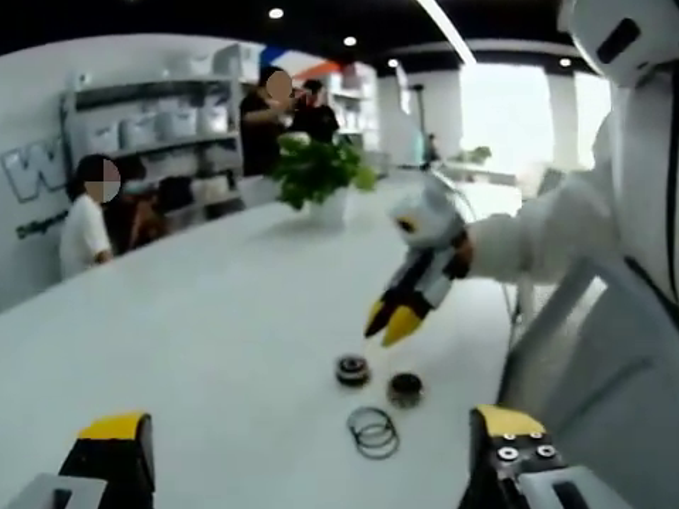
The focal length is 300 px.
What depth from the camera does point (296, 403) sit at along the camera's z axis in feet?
1.006

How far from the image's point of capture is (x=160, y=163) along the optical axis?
230.8 cm

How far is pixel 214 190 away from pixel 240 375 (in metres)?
2.470

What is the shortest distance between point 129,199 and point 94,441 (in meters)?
1.848

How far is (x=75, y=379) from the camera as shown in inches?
12.11

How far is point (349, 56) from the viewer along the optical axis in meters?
4.037

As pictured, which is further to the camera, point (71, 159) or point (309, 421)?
point (71, 159)

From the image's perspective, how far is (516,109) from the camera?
398.6 centimetres

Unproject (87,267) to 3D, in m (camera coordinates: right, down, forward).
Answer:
(-1.118, 0.037, 0.997)

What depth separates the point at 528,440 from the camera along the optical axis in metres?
0.071

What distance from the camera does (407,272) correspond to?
0.366 m

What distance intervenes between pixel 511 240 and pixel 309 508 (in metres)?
0.363

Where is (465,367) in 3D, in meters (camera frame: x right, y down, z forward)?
(0.165, 0.140, 0.341)

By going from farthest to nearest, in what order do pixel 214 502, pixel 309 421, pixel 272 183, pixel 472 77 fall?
pixel 472 77, pixel 272 183, pixel 309 421, pixel 214 502

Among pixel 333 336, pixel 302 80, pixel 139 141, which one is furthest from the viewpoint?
pixel 302 80

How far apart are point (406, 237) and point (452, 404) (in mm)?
204

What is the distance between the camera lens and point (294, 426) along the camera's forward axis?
276mm

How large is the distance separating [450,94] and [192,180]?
15.024 ft

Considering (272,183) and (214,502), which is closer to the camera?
(214,502)

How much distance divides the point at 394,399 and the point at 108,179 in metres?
1.541

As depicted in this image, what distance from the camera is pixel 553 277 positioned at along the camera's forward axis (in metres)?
0.320

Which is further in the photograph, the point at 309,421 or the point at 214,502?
the point at 309,421

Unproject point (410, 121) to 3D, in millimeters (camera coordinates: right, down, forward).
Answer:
(1285, -2333, 4831)
